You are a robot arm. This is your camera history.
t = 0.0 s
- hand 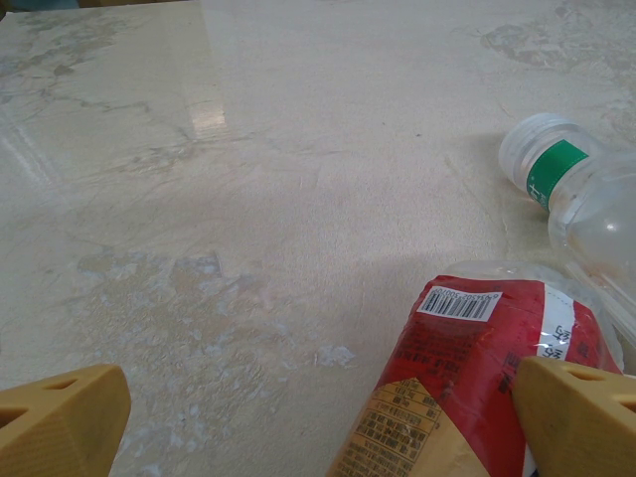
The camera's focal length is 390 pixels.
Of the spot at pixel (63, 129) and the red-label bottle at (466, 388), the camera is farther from the spot at pixel (63, 129).
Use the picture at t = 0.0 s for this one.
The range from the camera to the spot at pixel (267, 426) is 5.8 in.
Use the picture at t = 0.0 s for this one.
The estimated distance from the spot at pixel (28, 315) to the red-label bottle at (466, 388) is 7.5 in.
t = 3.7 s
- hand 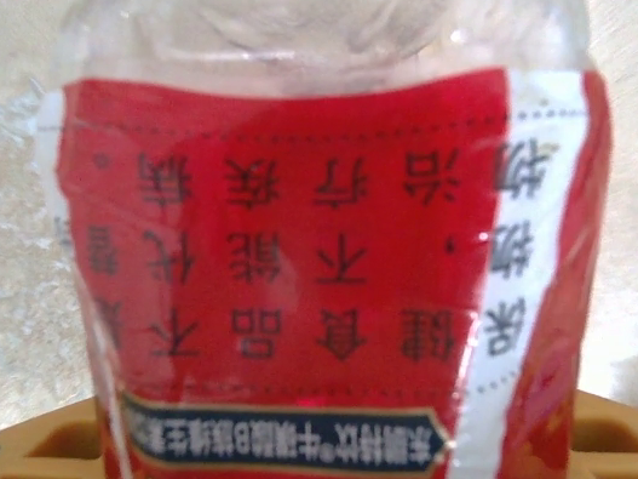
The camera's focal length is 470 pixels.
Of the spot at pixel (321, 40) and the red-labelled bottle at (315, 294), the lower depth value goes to the red-labelled bottle at (315, 294).
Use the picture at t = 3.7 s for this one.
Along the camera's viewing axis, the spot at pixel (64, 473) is 2.4 in out.
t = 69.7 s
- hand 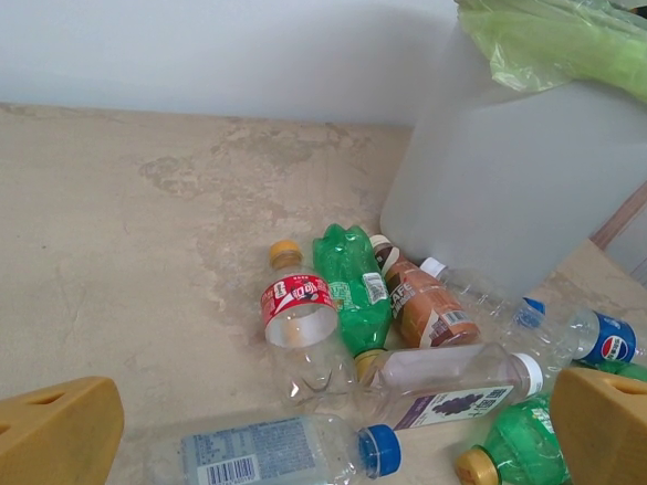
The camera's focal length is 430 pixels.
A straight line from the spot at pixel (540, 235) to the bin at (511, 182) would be 2.8 in long.
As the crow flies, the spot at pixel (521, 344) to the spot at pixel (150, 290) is 13.4 in.
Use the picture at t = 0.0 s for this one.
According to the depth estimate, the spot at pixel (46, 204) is 8.8 in from the camera.
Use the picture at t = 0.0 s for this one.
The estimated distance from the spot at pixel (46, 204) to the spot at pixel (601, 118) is 14.3 in.
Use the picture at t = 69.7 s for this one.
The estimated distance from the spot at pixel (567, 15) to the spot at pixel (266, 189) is 14.1 in.
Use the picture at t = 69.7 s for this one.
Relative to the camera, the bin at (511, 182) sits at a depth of 15.3 in.
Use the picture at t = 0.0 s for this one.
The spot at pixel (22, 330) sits 6.9 in from the camera.
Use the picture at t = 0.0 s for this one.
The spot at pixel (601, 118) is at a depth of 10.4 in.
